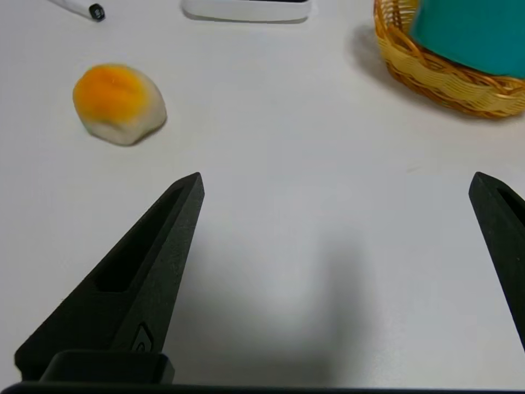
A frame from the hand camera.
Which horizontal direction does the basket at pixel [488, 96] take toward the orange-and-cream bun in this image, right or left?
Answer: left
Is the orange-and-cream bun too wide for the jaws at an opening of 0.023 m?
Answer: yes
